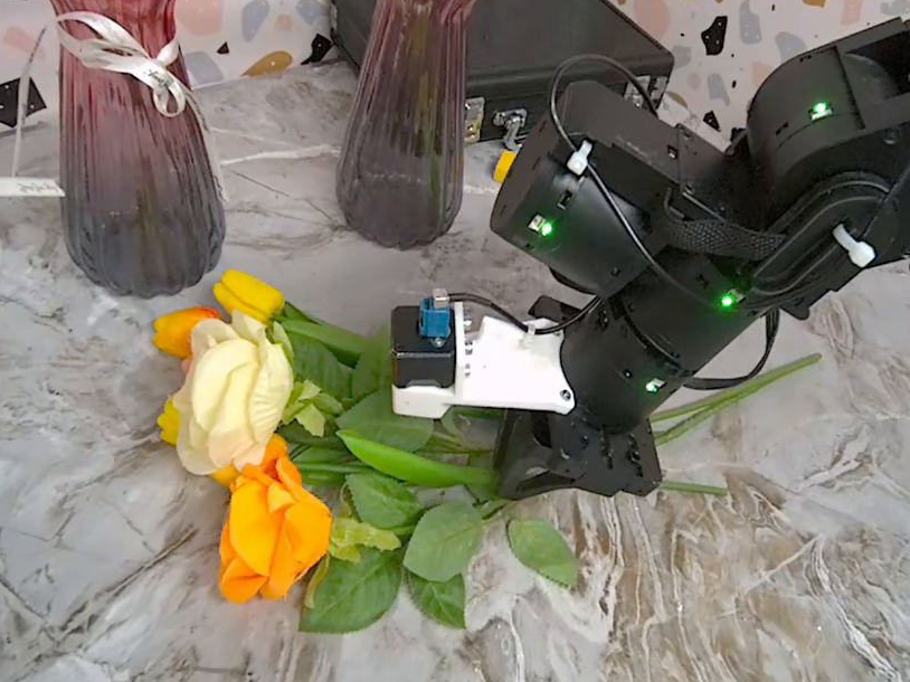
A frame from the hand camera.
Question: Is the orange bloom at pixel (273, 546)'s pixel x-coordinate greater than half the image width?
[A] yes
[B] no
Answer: B

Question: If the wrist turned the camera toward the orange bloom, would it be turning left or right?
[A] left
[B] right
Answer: A

